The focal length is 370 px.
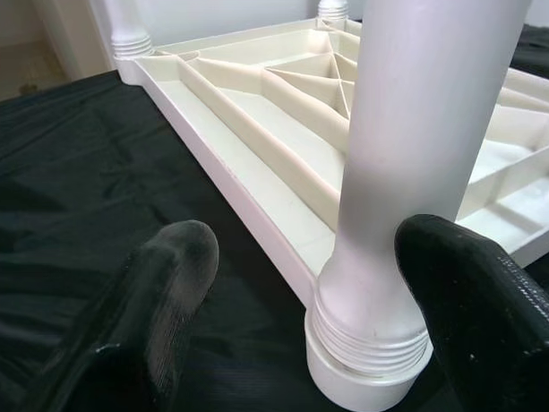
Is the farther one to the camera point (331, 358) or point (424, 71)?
point (331, 358)

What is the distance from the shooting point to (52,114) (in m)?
0.405

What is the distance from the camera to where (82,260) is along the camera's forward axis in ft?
0.744

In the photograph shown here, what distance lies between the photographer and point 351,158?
0.346 feet

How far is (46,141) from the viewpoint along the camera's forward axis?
13.88 inches

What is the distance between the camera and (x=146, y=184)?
0.937 ft

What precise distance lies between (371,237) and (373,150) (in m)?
0.026

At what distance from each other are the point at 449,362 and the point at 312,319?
71mm

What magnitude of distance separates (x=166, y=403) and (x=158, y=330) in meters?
0.016

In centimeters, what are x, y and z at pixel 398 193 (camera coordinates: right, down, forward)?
(3.4, -0.4, 9.9)

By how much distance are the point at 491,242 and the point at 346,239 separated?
0.046 metres

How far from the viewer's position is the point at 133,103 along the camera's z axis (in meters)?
0.402

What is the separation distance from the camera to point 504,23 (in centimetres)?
7.8

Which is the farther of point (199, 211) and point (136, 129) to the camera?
point (136, 129)

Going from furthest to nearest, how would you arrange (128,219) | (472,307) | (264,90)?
1. (264,90)
2. (128,219)
3. (472,307)

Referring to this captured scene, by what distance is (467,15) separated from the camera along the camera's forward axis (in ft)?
0.252

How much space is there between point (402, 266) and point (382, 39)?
2.23 inches

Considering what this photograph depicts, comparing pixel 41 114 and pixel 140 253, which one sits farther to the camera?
pixel 41 114

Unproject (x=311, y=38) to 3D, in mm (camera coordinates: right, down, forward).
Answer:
(48, -217, 468)

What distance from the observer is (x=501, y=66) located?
0.085m

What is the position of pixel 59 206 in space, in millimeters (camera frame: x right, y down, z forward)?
(-162, 0, 271)

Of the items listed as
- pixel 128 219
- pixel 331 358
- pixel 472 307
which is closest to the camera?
pixel 472 307
